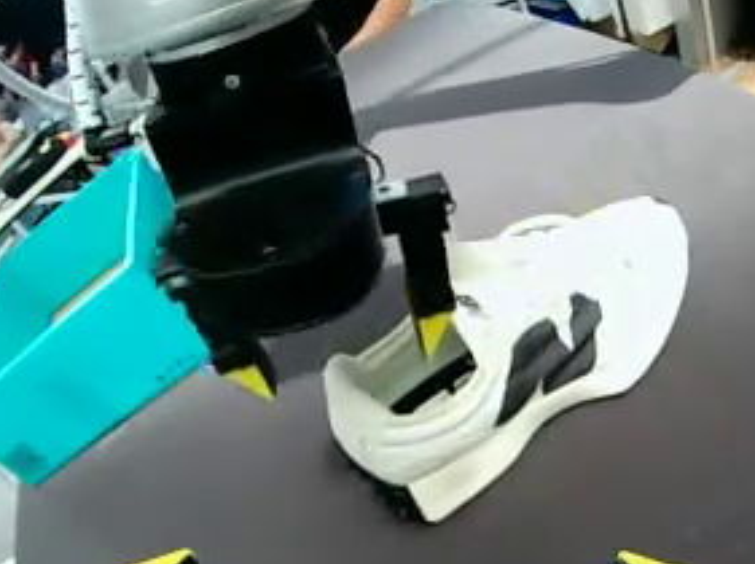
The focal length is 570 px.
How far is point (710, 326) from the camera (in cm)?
36.8
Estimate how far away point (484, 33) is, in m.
0.831
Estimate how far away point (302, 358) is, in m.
0.511
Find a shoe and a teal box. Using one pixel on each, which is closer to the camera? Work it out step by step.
Shoe: at (565, 299), depth ~ 33.5 cm
Teal box: at (76, 345), depth ~ 48.3 cm
Depths: 33.5 < 48.3
Answer: shoe
